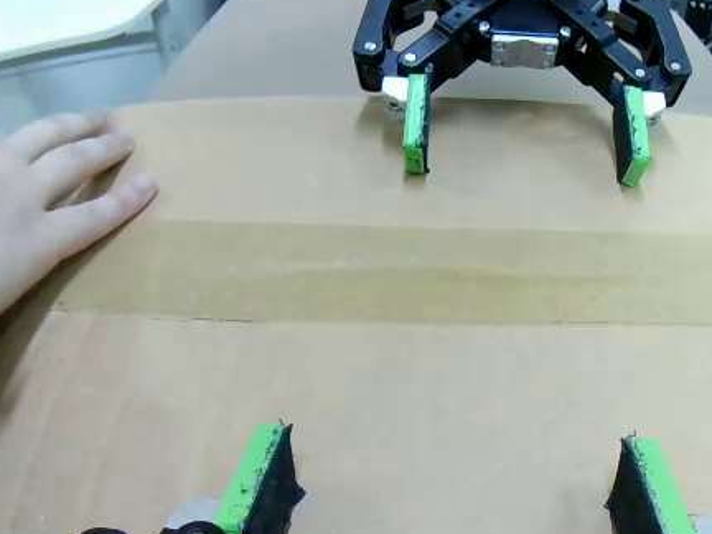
3D distance between the spot at pixel (10, 477) and the spot at pixel (566, 89) (centimetres) ... 50.2
estimated depth of the spot at pixel (637, 460) (centimetres) ... 11.4
depth reading for the spot at pixel (566, 89) (centimetres) ... 49.6
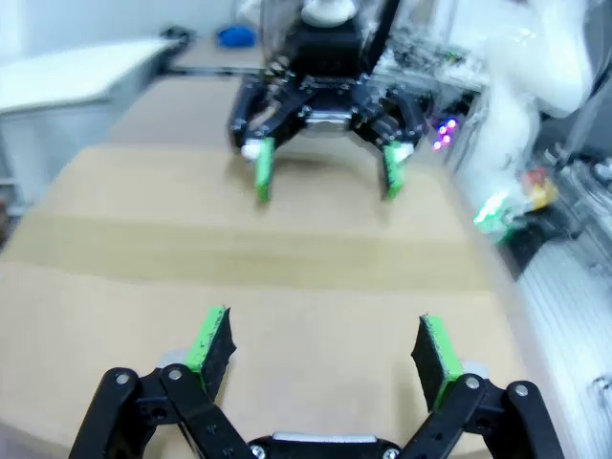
3D distance between the spot at pixel (387, 65) and the spot at pixel (177, 276) (centimetres) ... 162.5
estimated depth of the spot at pixel (291, 179) (centimetres) ... 28.7
depth reading for the spot at pixel (177, 276) (centimetres) ... 18.7
